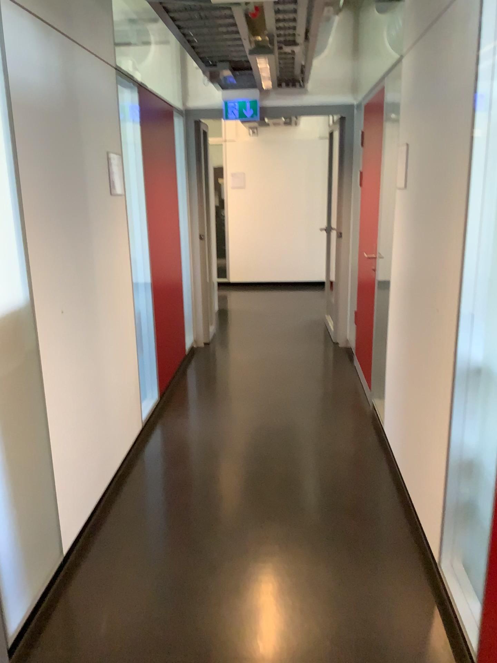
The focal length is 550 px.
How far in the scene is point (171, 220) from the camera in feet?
14.7

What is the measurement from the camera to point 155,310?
3.94m

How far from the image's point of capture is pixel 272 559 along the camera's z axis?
231 centimetres

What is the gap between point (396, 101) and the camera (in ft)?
9.66

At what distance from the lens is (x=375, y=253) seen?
3.66 meters

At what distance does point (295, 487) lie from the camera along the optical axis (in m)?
2.85

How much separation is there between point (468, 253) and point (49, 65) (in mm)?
1716

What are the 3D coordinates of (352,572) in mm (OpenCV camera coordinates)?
(424, 1004, 2229)

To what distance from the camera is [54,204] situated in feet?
7.19

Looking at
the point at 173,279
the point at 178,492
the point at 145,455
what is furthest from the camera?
the point at 173,279

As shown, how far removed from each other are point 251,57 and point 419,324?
2183mm

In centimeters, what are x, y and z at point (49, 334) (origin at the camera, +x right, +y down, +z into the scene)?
(-78, 4, 216)

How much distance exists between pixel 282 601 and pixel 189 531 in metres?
0.59

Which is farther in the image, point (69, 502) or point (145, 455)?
point (145, 455)

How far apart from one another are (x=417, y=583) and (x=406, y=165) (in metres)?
1.74

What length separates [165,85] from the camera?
16.0 feet

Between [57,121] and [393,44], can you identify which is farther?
[393,44]

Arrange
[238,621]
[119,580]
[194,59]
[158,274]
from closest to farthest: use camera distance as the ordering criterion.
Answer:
[238,621]
[119,580]
[194,59]
[158,274]

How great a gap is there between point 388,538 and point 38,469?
150cm

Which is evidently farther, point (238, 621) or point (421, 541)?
point (421, 541)

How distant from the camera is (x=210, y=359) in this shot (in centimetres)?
491

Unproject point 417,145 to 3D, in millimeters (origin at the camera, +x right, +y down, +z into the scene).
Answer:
(722, -763, 2346)

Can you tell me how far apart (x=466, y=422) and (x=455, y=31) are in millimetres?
1344
